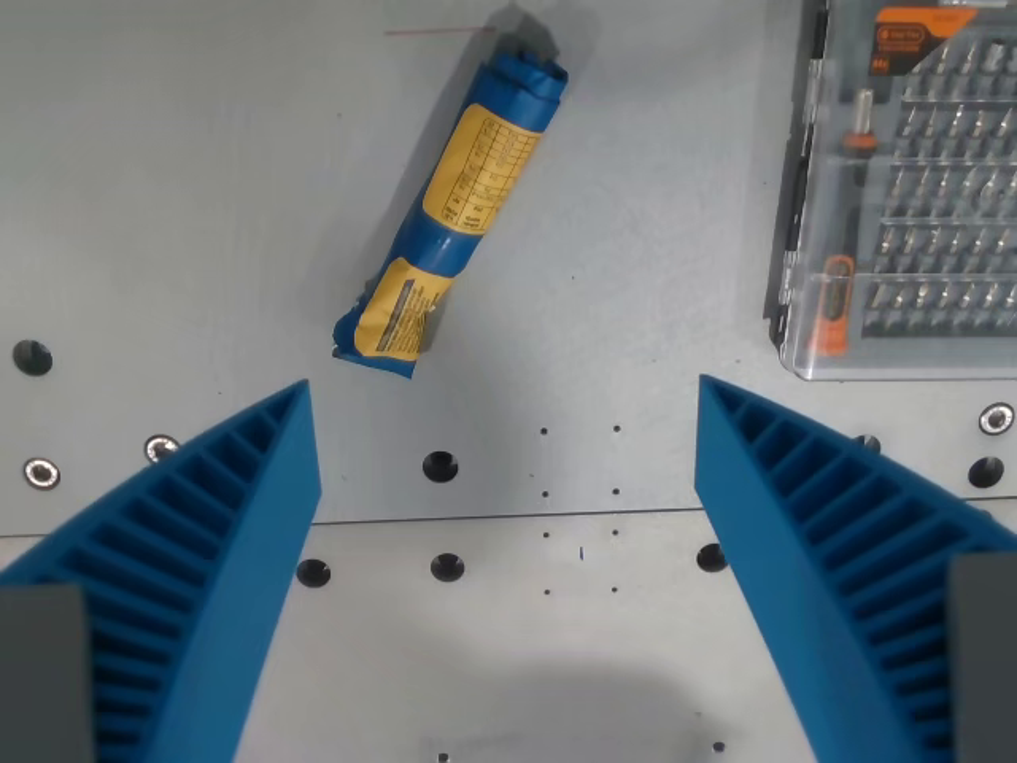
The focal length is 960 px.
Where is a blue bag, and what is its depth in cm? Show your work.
Pixel: (460, 204)
Opposite edges: (366, 364), (536, 53)
Size in pixels = sqrt((536 - 366)^2 + (364 - 53)^2) = 354 px
Actual size ≈ 15.0 cm
Depth = focal length * actual size / size in pixels = 960 * 15.0 / 354 = 40.7 cm
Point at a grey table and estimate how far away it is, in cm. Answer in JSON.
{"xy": [207, 207], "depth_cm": 42.5}
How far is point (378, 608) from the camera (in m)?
0.523
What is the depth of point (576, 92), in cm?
40.8
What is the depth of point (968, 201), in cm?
41.7
